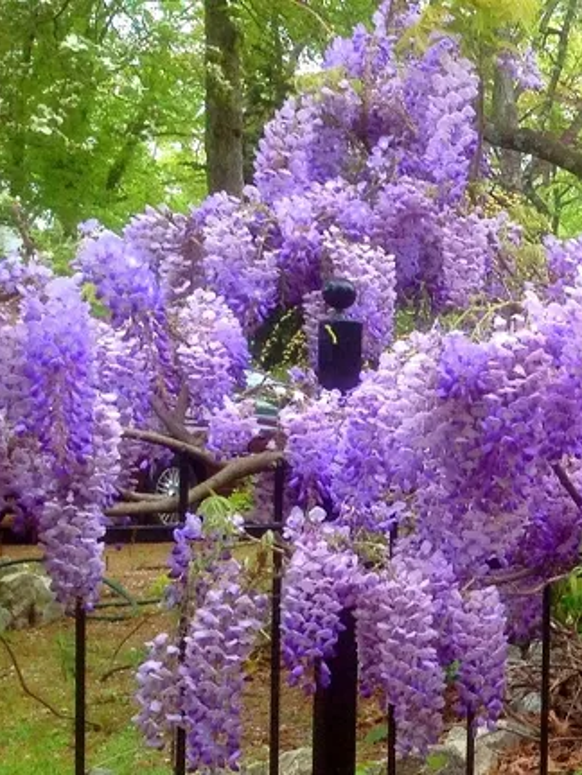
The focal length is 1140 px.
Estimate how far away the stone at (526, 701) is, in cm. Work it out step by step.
Endpoints: (509, 703), (540, 703)
Actual size ~ 12.2 cm
Size in pixels = 540 - 509 = 31 px
Distance from the camera = focal length * actual size / size in pixels = 1140 * 12.2 / 31 = 448.6 cm
